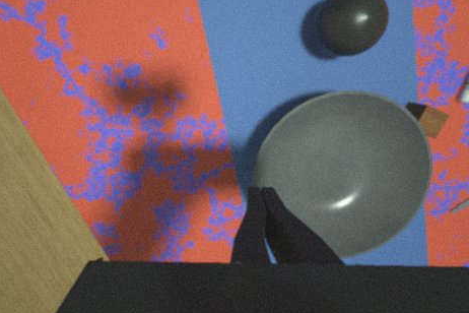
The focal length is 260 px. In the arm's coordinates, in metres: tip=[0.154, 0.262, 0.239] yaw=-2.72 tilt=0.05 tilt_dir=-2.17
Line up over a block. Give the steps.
Block: at (428, 118)
Where the gripper would land: (232, 133)
Offset right in the picture ≈ 0.192 m
Offset up in the picture ≈ 0.021 m
Picture right, in the arm's axes = (cos(yaw), sin(yaw)) = (cos(-2.72), sin(-2.72)) = (-0.912, -0.409)
Picture up, in the arm's axes = (-sin(yaw), cos(yaw)) = (0.409, -0.912)
Move = offset right × picture right + offset up × picture up = 0.192 × (-0.912, -0.409) + 0.021 × (0.409, -0.912) = (-0.167, -0.098) m
Goal = tip + move = (0.154, 0.262) + (-0.167, -0.098) = (-0.013, 0.164) m
Length of the move = √((-0.167)² + (-0.098)²) = 0.194 m
Lined up before the move (within 0.02 m)? 0.194 ≥ 0.02, so no
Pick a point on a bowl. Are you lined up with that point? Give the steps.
Bowl: at (348, 168)
Where the gripper would land: (232, 133)
Offset right in the picture ≈ 0.130 m
Offset up in the picture ≈ -0.040 m
Picture right, in the arm's axes = (cos(yaw), sin(yaw)) = (cos(-2.72), sin(-2.72)) = (-0.912, -0.409)
Picture up, in the arm's axes = (-sin(yaw), cos(yaw)) = (0.409, -0.912)
Move = offset right × picture right + offset up × picture up = 0.130 × (-0.912, -0.409) + (-0.040) × (0.409, -0.912) = (-0.135, -0.017) m
Goal = tip + move = (0.154, 0.262) + (-0.135, -0.017) = (0.019, 0.245) m
Length of the move = √((-0.135)² + (-0.017)²) = 0.136 m
Lined up (within 0.02 m)? 0.136 ≥ 0.02, so no
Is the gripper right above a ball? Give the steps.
Ball: at (351, 20)
Where the gripper would land: (232, 133)
Offset right in the picture ≈ 0.088 m
Offset up in the picture ≈ 0.108 m
Picture right, in the arm's axes = (cos(yaw), sin(yaw)) = (cos(-2.72), sin(-2.72)) = (-0.912, -0.409)
Picture up, in the arm's axes = (-sin(yaw), cos(yaw)) = (0.409, -0.912)
Move = offset right × picture right + offset up × picture up = 0.088 × (-0.912, -0.409) + 0.108 × (0.409, -0.912) = (-0.036, -0.134) m
Goal = tip + move = (0.154, 0.262) + (-0.036, -0.134) = (0.118, 0.128) m
Length of the move = √((-0.036)² + (-0.134)²) = 0.139 m
Lined up (within 0.02 m)? 0.139 ≥ 0.02, so no
